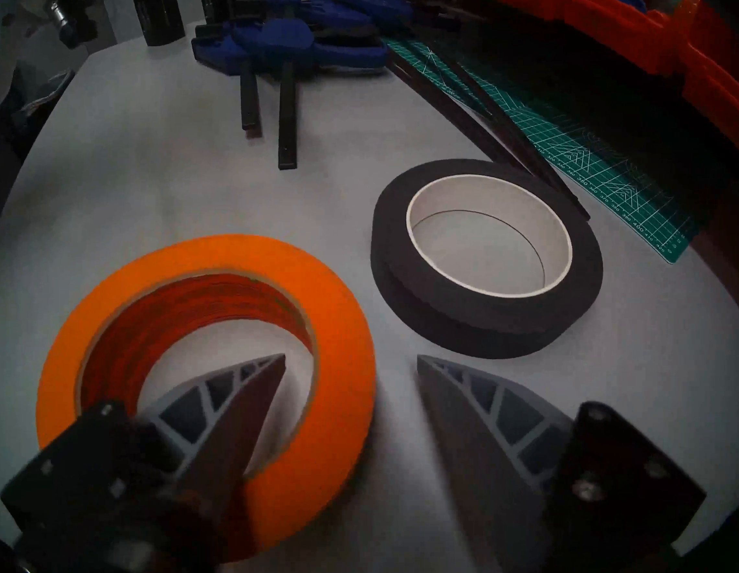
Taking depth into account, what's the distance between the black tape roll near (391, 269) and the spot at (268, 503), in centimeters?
9.2 centimetres.
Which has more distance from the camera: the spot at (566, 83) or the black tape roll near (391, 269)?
The spot at (566, 83).
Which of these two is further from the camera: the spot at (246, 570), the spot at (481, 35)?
The spot at (481, 35).
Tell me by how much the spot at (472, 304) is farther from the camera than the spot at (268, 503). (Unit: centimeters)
5.3 centimetres.
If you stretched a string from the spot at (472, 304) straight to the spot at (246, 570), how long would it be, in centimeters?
12.6 centimetres.
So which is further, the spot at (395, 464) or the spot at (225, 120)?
The spot at (225, 120).
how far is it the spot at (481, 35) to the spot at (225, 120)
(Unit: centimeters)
38.7 centimetres.
